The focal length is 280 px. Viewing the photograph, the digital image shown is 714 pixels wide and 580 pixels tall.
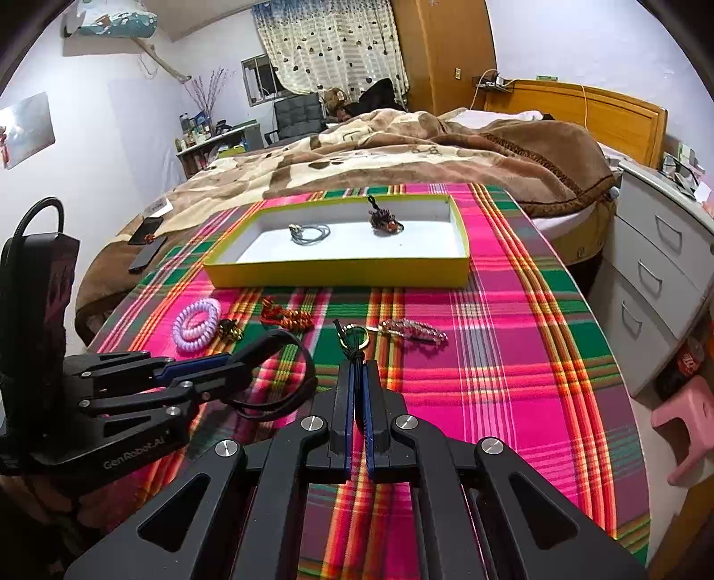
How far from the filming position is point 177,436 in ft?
0.29

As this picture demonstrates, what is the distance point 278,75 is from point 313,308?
2733mm

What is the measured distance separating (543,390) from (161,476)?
27.6 cm

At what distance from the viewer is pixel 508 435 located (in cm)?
13.2

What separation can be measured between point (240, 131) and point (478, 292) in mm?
2612

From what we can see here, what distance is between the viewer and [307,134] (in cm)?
209.1

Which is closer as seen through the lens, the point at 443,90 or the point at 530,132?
the point at 530,132

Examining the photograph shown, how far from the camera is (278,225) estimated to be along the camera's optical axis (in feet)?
1.28

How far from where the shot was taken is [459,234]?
0.27 metres

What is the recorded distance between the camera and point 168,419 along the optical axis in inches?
3.49

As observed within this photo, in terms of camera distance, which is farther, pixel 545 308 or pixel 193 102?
pixel 193 102

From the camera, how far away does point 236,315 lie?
25.5 centimetres

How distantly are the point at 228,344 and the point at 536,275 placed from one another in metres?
0.30

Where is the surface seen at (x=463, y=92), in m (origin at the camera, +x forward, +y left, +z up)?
(1.455, -0.789, 1.501)

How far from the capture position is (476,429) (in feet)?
0.46

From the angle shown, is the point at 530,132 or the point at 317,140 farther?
the point at 317,140

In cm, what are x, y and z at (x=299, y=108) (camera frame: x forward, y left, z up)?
(206.3, 51.3, 176.9)
